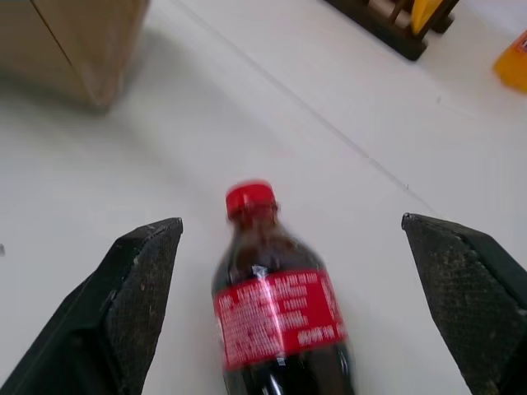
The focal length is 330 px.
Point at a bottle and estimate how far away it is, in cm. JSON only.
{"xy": [282, 331], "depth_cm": 12.3}
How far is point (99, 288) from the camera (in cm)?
6.3
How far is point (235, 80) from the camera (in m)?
0.287
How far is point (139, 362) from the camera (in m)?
0.070
